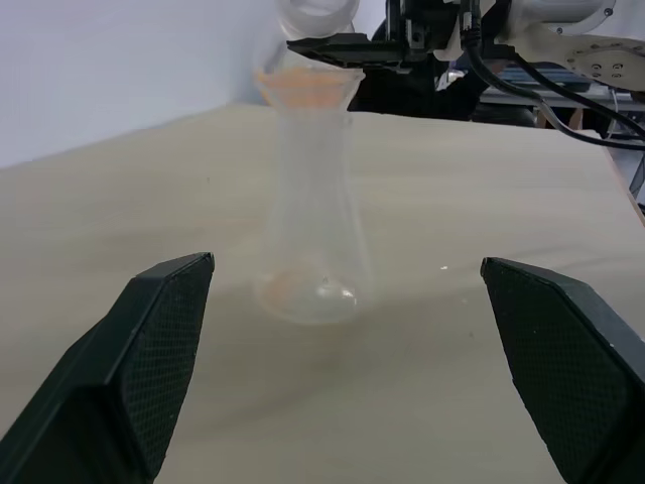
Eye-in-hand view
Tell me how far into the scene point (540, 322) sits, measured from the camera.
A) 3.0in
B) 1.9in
A) 3.0in
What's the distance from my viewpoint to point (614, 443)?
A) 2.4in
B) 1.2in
A) 2.4in
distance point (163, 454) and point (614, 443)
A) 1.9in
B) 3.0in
B) 3.0in
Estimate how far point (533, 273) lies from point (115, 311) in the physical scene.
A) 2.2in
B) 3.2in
B) 3.2in
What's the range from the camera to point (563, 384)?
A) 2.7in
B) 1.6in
A) 2.7in
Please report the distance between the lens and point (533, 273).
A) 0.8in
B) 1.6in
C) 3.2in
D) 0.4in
C) 3.2in
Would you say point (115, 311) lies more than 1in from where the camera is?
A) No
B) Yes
B) Yes
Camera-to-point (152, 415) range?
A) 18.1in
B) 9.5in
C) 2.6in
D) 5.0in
C) 2.6in
